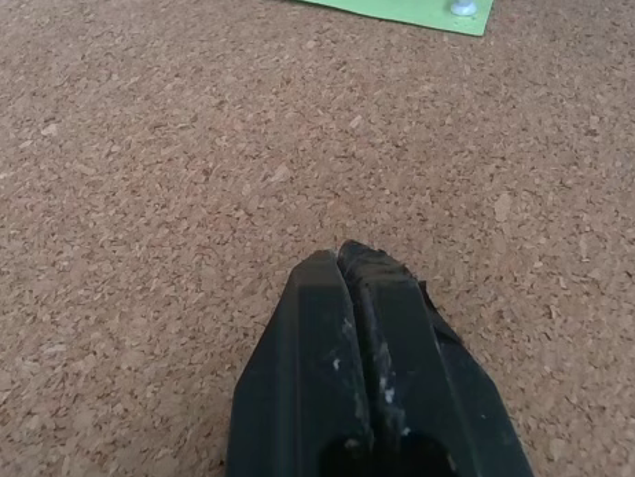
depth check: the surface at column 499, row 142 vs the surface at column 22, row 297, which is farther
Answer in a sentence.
Ranking the surface at column 499, row 142 and the surface at column 22, row 297 by depth, the farther comes out as the surface at column 499, row 142.
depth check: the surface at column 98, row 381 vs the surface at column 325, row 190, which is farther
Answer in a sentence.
Ranking the surface at column 98, row 381 and the surface at column 325, row 190 by depth, the farther comes out as the surface at column 325, row 190.
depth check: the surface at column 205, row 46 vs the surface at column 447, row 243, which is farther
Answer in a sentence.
Ranking the surface at column 205, row 46 and the surface at column 447, row 243 by depth, the farther comes out as the surface at column 205, row 46.
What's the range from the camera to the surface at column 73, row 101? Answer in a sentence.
From where the picture was taken, the surface at column 73, row 101 is about 140 mm away.
